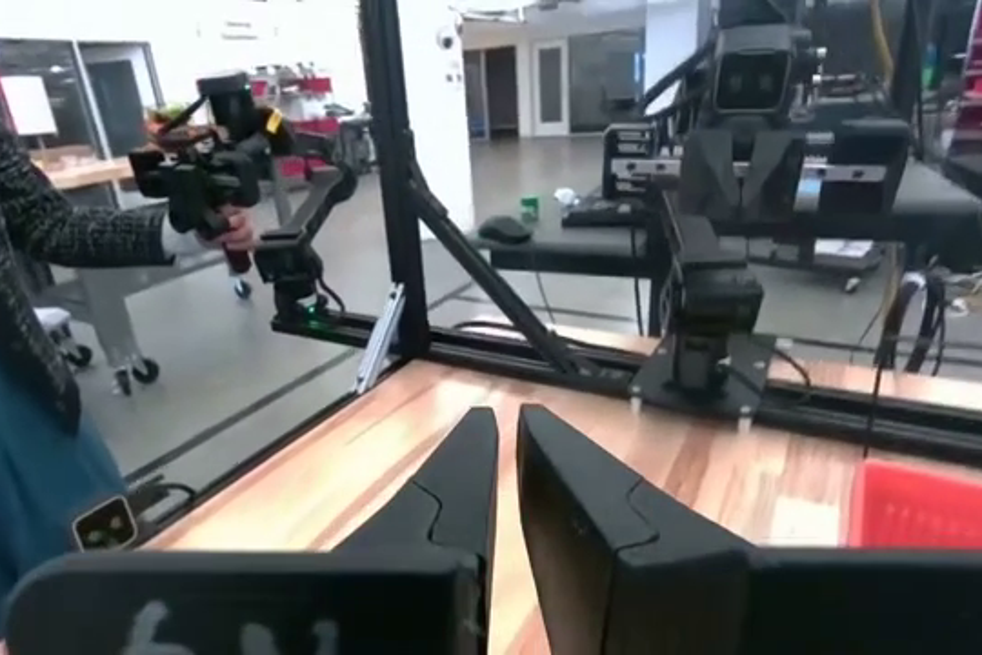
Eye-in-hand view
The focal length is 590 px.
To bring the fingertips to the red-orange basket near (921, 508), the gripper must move 25.9 cm to the right, 15.6 cm down and 18.0 cm forward.
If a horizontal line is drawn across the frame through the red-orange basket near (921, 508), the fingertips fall above it.
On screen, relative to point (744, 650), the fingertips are higher.
